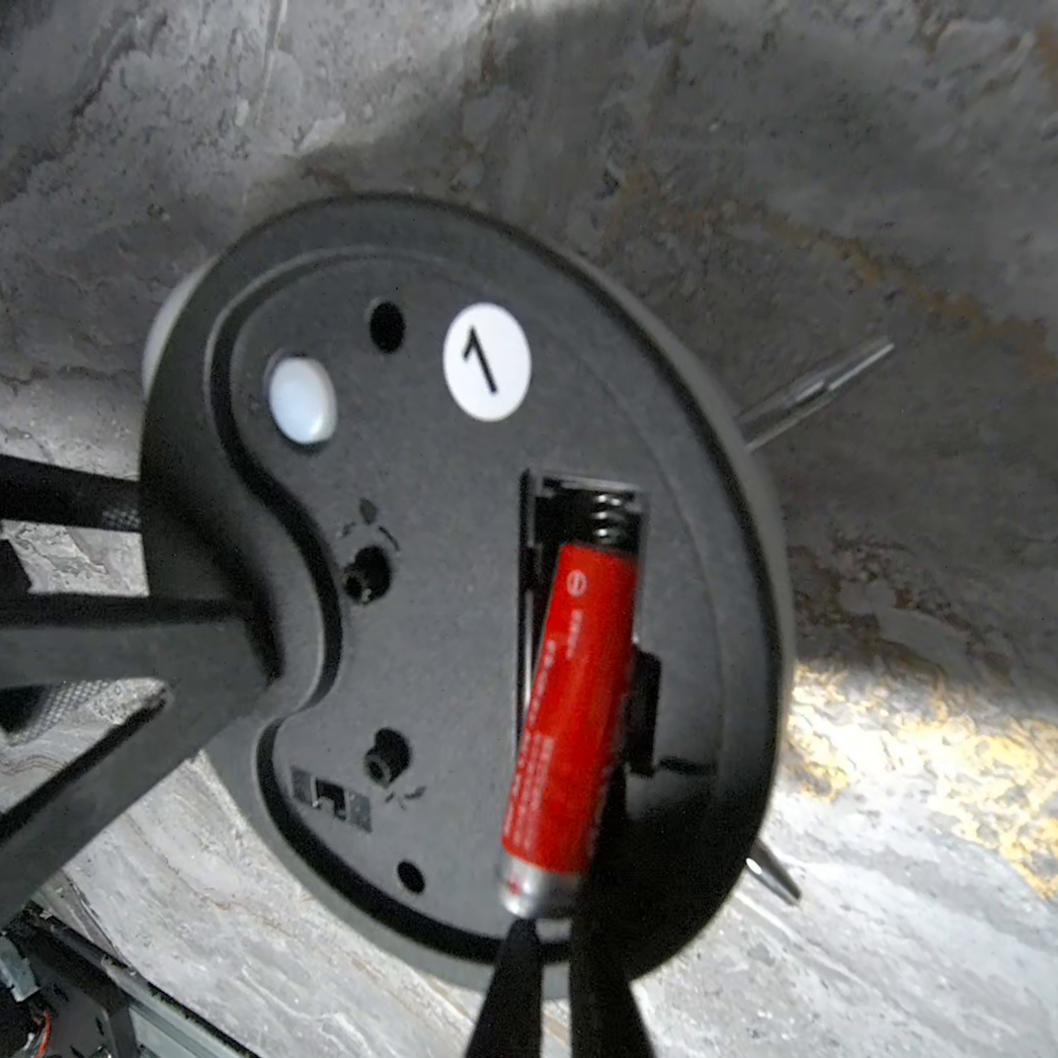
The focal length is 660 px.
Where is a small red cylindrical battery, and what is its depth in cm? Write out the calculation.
Location: (581, 664)
Edges: (537, 917), (604, 548)
Size in the image = sqrt((604 - 537)^2 + (917 - 548)^2) = 375 px
Physical size: about 4.9 cm
Depth = focal length * physical size / size in the image = 660 * 4.9 / 375 = 8.6 cm
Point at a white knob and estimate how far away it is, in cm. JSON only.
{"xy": [304, 409], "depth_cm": 10.5}
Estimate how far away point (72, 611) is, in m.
0.10
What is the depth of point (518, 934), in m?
0.09
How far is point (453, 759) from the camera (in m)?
0.11
